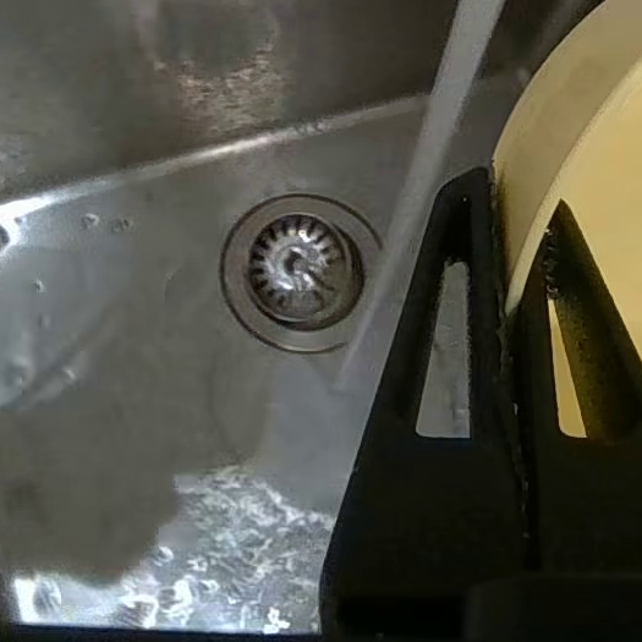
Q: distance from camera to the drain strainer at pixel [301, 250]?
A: The depth is 0.572 meters.
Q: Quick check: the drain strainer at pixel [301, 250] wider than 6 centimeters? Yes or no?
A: Yes.
